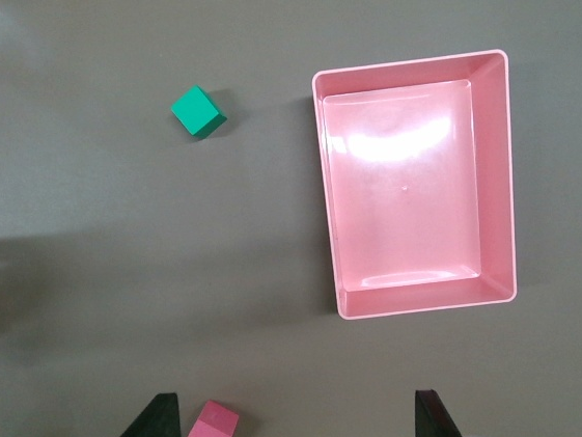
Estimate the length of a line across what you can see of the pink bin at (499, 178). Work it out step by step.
Physical span ~ 32.7 cm
Opposite edges: (408, 61), (436, 309)
Span in pixels = sqrt((436 - 408)**2 + (309 - 61)**2) = 250 px
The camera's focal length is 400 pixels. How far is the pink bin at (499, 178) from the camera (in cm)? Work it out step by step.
Depth = focal length * physical span / span in pixels = 400 * 32.7 / 250 = 52.3 cm
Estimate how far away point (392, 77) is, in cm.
53.8
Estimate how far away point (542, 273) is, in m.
0.633
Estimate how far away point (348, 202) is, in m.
0.617
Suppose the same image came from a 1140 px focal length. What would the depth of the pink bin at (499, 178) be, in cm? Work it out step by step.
Depth = focal length * physical span / span in pixels = 1140 * 32.7 / 250 = 149.1 cm
